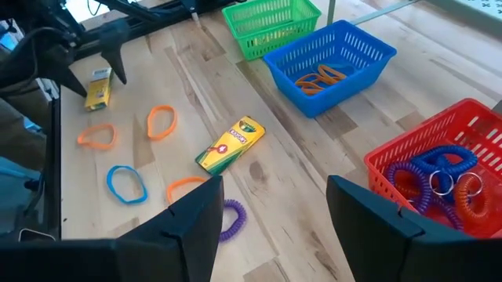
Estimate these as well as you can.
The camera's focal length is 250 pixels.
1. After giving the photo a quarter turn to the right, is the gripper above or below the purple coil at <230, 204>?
below
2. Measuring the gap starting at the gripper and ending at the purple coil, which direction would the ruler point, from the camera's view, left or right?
left
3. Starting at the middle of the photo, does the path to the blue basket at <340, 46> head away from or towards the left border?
away from
